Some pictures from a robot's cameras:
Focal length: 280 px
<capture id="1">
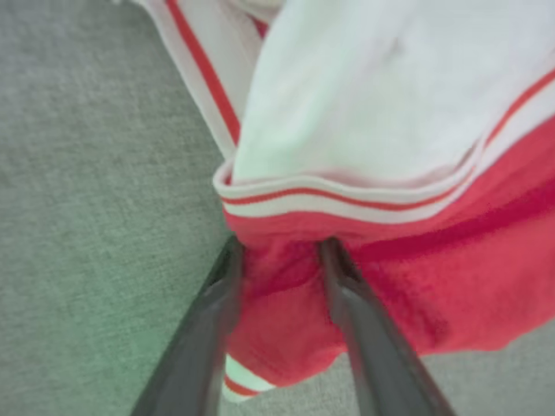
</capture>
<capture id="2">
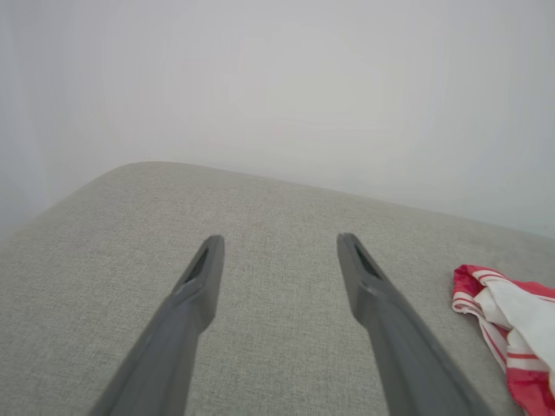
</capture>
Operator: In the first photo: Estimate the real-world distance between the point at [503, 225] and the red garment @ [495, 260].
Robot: approximately 1.4 centimeters
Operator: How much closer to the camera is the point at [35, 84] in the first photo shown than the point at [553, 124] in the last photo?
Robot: 44.6 centimeters
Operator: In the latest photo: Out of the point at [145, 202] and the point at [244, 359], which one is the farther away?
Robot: the point at [145, 202]
